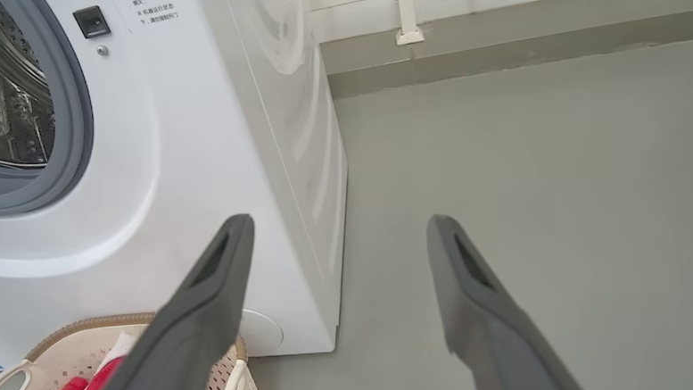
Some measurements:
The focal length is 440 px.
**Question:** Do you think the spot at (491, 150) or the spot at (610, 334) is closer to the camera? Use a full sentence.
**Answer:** In this photo, of the spot at (491, 150) and the spot at (610, 334), the one closer to the camera is the spot at (610, 334).

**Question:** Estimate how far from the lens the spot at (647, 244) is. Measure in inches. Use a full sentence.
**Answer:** Along the camera's viewing axis, the spot at (647, 244) is 25.1 in out.

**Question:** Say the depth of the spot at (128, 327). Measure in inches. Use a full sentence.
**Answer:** The range from the camera to the spot at (128, 327) is 20.7 in.

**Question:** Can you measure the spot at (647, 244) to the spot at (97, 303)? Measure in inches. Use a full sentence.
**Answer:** A string stretched from the spot at (647, 244) to the spot at (97, 303) would measure 29.3 in.

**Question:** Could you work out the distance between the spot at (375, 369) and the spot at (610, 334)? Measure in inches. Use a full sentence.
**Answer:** The distance from the spot at (375, 369) to the spot at (610, 334) is 11.5 in.

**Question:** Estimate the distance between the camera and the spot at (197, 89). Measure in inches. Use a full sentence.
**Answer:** The spot at (197, 89) sits 13.4 in from the camera.

